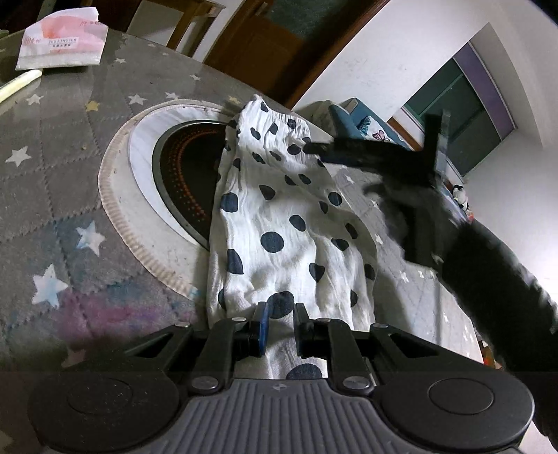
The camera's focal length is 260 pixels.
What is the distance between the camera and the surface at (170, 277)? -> ~6.0 inches
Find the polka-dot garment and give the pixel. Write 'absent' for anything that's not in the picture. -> (283, 217)
